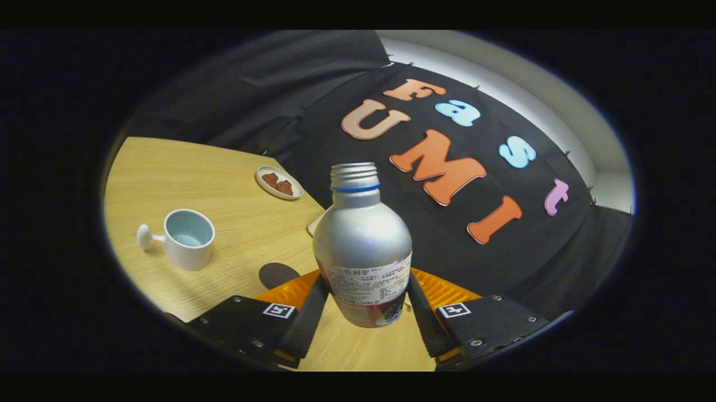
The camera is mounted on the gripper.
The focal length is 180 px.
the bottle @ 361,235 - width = 0.061 m
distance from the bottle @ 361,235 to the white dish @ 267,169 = 0.662 m
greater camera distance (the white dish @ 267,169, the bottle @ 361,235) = the white dish
